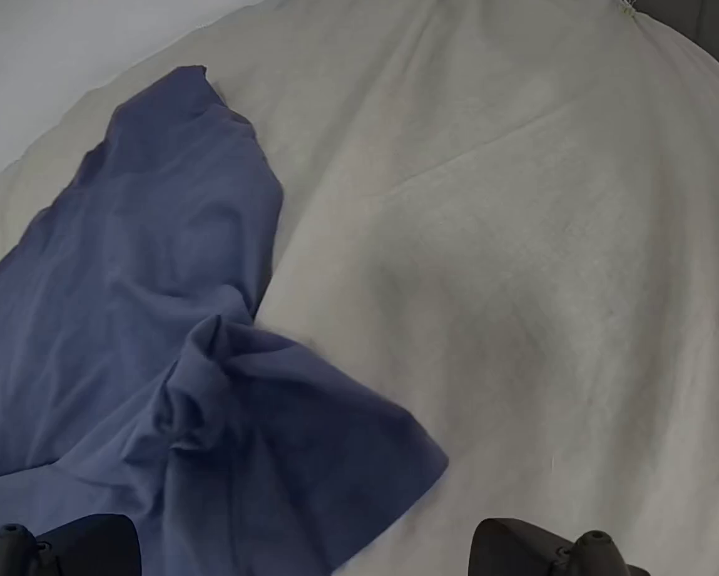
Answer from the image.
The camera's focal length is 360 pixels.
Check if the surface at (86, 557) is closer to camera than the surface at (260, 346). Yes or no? Yes.
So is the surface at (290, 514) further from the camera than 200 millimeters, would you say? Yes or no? No.
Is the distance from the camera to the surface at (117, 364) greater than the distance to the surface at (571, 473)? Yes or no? Yes.
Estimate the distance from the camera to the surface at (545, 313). Approx. 159 millimeters.
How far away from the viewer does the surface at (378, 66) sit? Approx. 291 millimeters.
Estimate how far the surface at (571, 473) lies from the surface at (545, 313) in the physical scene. Approx. 74 millimeters.
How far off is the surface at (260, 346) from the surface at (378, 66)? Approx. 273 millimeters.
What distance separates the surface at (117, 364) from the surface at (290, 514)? Approx. 142 millimeters.
